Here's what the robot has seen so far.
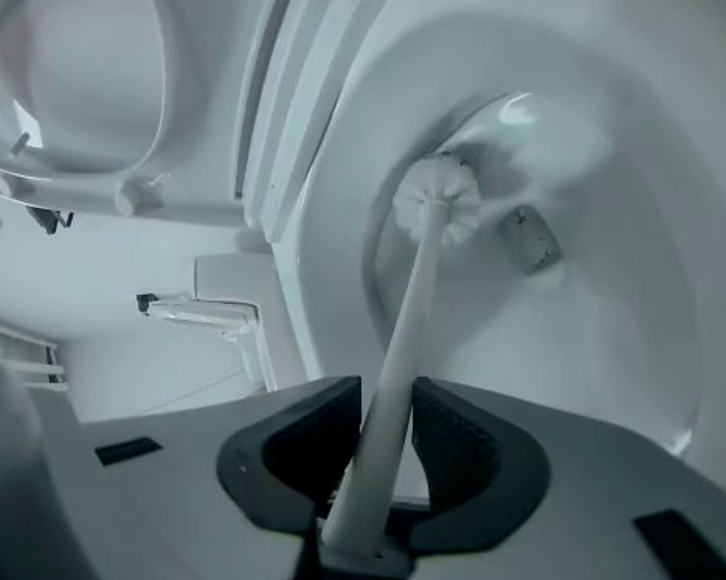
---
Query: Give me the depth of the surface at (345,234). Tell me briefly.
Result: Roughly 257mm from the viewpoint.
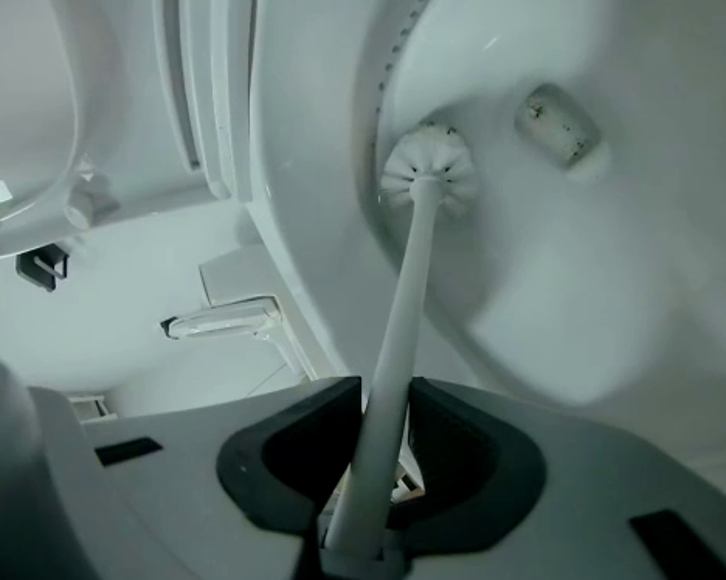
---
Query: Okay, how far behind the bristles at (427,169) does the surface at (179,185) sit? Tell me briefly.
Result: 55mm, approximately.
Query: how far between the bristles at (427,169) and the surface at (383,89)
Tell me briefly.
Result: About 90mm.
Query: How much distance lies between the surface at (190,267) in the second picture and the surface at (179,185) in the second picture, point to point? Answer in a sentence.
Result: My estimate is 1062mm.
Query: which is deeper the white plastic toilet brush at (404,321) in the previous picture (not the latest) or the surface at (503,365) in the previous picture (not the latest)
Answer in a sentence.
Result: The more distant is the surface at (503,365) in the previous picture (not the latest).
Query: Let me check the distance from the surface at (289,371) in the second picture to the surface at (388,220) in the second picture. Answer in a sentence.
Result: My estimate is 2961mm.
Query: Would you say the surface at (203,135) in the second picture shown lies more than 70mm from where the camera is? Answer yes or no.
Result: Yes
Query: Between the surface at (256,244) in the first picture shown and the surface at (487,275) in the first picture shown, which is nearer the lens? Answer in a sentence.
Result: That would be the surface at (487,275) in the first picture shown.
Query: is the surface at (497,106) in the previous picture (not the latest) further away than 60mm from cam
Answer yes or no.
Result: Yes
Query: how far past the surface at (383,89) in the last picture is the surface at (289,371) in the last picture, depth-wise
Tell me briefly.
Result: Roughly 2655mm.
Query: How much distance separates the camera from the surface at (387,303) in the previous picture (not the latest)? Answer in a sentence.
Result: I'd estimate 302mm.
